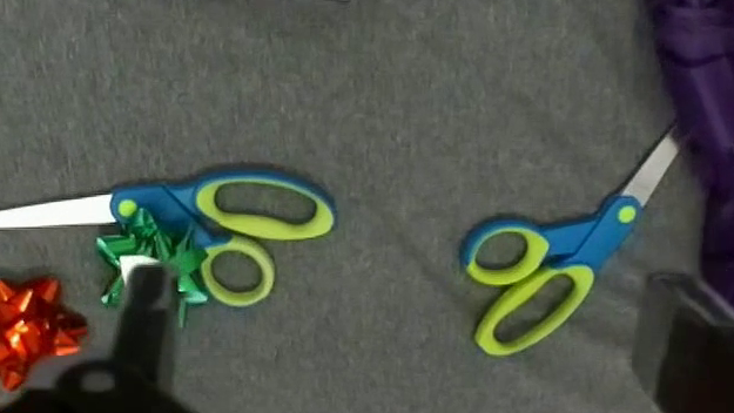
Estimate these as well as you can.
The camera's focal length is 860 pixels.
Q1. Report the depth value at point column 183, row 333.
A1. Around 19.7 inches

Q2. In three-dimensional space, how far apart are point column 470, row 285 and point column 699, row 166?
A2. Around 5.7 inches

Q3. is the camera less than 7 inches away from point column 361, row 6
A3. No

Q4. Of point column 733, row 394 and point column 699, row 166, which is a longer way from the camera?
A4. Point column 699, row 166

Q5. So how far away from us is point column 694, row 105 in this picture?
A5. Around 18.8 inches

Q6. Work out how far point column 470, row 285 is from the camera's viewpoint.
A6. Around 20.9 inches

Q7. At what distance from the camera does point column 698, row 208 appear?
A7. Around 21.6 inches

